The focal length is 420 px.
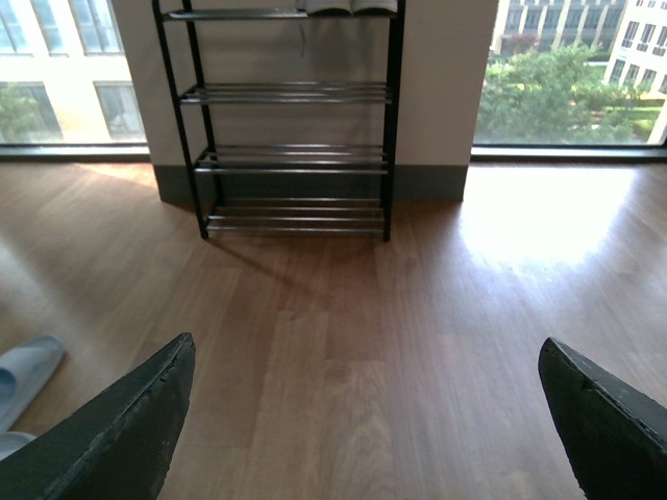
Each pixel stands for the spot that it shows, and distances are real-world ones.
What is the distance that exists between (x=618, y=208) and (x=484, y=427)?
38.24 inches

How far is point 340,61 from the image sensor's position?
1.058m

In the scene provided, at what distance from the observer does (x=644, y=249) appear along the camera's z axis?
105.2cm

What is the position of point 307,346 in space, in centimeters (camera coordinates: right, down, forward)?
(-4.9, 17.2, 78.0)

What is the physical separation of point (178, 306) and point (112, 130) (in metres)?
1.005

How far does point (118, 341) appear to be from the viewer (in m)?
0.787

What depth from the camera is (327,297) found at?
900 millimetres

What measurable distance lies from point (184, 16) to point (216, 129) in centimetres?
35.3

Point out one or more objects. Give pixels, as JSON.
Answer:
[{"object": "rack", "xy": [292, 156]}]

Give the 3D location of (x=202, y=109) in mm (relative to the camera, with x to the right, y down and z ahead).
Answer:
(-367, -407, 1158)

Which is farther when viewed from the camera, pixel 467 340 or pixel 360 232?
pixel 360 232

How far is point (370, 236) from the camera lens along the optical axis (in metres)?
1.126

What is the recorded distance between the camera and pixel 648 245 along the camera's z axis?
107.2cm

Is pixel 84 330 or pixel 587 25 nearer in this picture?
pixel 84 330

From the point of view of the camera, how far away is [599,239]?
110.0 cm

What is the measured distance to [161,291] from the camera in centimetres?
91.9

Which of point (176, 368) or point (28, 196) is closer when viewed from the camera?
point (176, 368)

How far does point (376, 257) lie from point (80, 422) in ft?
3.214
